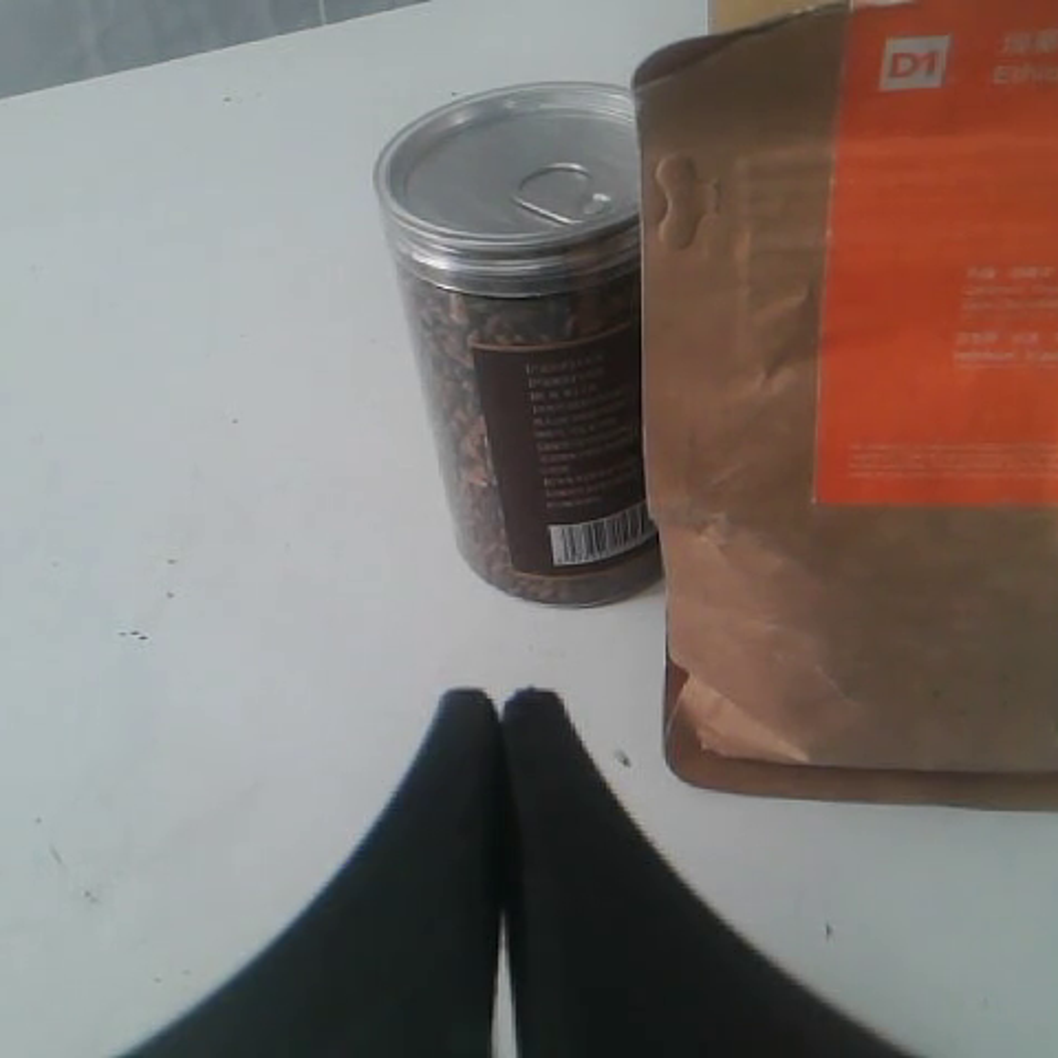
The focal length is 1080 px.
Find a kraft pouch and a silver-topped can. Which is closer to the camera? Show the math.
Kraft pouch: pixel (907, 441), depth ≈ 19.4 cm
Silver-topped can: pixel (521, 331), depth ≈ 23.8 cm
Comparison: 19.4 < 23.8
Closer: kraft pouch
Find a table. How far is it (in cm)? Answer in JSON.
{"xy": [113, 549], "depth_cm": 35.4}
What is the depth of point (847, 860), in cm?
24.9
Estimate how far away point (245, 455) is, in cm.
38.1
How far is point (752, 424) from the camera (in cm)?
19.9
